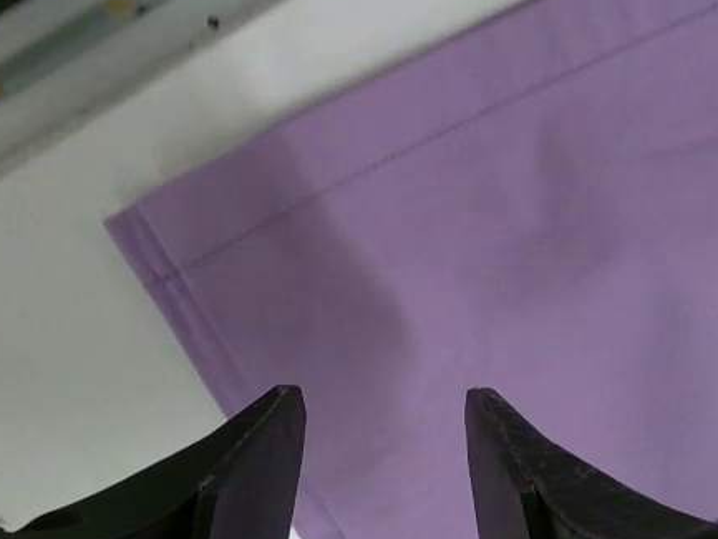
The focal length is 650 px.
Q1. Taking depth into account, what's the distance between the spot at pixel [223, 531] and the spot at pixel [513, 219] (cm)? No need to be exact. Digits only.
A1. 12

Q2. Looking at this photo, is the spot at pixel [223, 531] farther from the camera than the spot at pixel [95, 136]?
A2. no

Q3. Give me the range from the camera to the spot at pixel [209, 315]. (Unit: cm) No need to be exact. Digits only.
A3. 17

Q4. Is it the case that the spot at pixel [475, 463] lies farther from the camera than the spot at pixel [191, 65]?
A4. no

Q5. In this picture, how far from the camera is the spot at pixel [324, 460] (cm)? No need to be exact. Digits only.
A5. 18

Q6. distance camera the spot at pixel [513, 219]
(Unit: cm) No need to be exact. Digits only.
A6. 17

